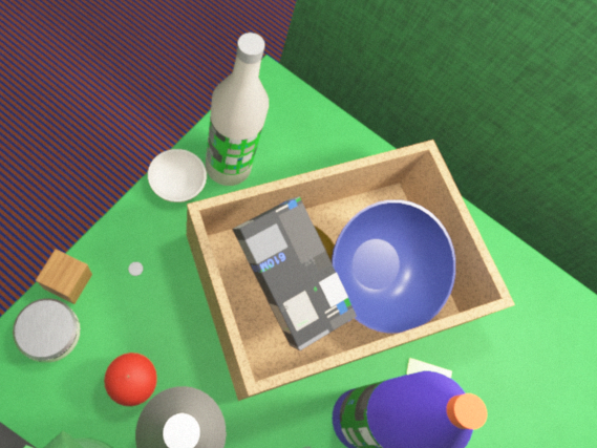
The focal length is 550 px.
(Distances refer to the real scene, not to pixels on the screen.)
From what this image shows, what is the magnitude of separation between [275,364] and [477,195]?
1.733 ft

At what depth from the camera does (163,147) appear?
5.933 ft

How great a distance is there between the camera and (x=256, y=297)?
0.82 m

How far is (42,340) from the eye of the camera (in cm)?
70.9

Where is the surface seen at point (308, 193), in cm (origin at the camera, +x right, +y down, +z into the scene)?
(1.5, -4.6, 83.1)

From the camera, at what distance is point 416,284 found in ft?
2.77

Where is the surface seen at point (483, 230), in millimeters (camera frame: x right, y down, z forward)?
(302, 10, 950)

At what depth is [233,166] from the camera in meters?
0.82

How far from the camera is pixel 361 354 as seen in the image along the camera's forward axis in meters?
0.71

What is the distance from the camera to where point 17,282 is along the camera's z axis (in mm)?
1554

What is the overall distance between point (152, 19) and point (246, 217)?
1.45 metres

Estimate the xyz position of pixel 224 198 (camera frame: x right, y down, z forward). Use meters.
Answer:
(-0.102, -0.034, 0.745)

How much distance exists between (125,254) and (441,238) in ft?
1.52

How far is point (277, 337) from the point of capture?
811 mm

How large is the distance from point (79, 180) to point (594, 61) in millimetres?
1442

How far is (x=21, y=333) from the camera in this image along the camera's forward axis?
0.71 metres

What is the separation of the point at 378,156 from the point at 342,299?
226 mm

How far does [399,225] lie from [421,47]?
0.29m
